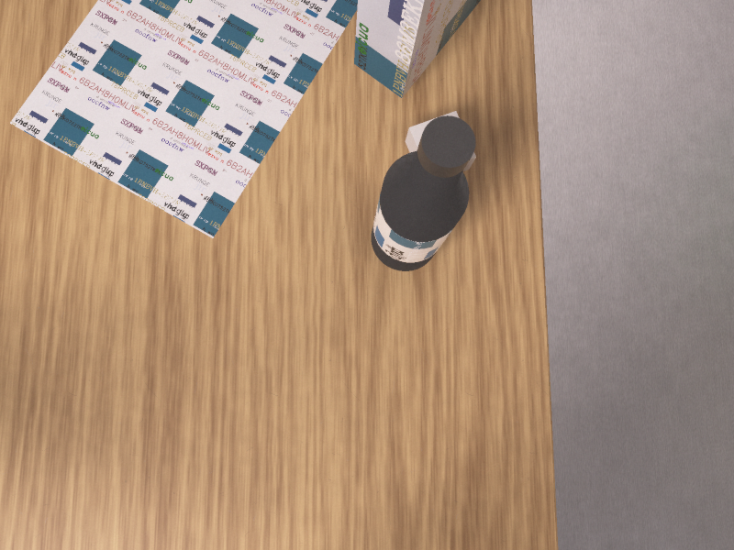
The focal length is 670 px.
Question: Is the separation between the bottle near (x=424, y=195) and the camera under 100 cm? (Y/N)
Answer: Y

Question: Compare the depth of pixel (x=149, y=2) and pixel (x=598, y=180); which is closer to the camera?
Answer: Pixel (x=149, y=2)

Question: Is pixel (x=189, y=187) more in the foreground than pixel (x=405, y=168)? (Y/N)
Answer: N

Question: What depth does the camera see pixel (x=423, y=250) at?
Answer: Roughly 50.4 cm

